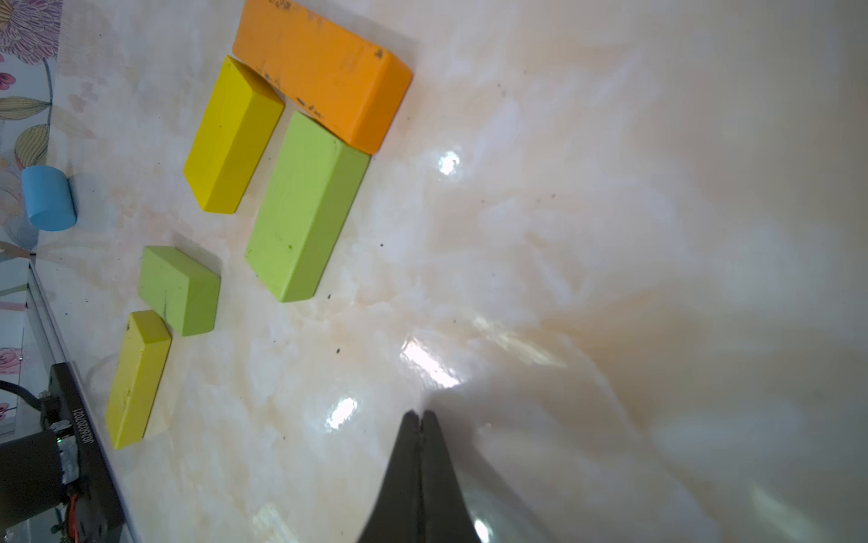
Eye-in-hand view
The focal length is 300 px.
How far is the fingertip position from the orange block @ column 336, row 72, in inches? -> 4 inches
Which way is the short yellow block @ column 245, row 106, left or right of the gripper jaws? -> left
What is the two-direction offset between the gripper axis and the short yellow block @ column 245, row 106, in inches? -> left: 3 inches, then up: 3 inches
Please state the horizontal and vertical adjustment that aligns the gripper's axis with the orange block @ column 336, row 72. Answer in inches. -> left: 1 inch, then up: 4 inches
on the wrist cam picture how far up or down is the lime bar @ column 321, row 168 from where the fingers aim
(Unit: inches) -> up: 3 inches
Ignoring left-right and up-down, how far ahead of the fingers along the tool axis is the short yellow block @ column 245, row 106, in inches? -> 3 inches
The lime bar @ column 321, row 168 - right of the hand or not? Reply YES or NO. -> NO
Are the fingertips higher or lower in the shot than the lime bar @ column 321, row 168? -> lower
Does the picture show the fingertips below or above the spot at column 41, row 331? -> below
